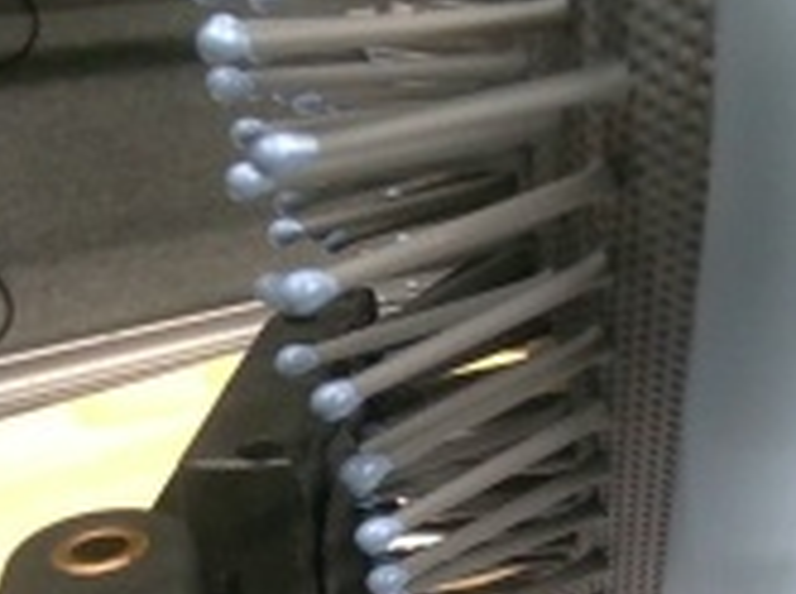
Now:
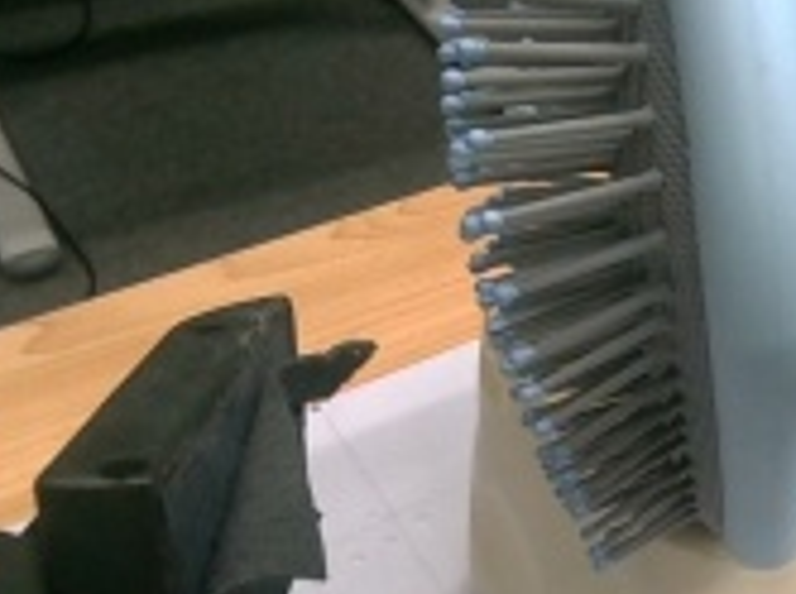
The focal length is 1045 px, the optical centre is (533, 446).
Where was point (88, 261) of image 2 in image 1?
[7, 289]
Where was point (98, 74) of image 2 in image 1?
[38, 92]
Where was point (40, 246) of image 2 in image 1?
out of view
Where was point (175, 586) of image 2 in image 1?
on the gripper
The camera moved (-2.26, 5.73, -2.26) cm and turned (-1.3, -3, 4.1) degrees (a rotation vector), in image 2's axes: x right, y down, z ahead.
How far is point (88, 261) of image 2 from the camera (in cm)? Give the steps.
Same point in image 1: (7, 289)
Lens distortion: small
Corrected for the turn = (7, 289) rotated by (1.3, 3, -4.1) degrees = (62, 304)
Disparity in y = 304 - 261 = 43 px
Pixels from centre = 304 - 446 = -142 px
Depth = (focal length * move down - pixels from centre * move ahead) / disparity = (1045 * 5.73 - (-142) * (-2.26)) / 43 = (5987.85 - 320.92) / 43 = 5666.93 / 43 = 131.8 cm
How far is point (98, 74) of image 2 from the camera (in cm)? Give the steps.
Same point in image 1: (38, 92)
Lens distortion: small
Corrected for the turn = (38, 92) rotated by (1.3, 3, -4.1) degrees = (76, 108)
Disparity in y = 108 - 74 = 34 px
Pixels from centre = 108 - 446 = -338 px
Depth = (focal length * move down - pixels from centre * move ahead) / disparity = (1045 * 5.73 - (-338) * (-2.26)) / 34 = (5987.85 - 763.88) / 34 = 5223.97 / 34 = 153.6 cm
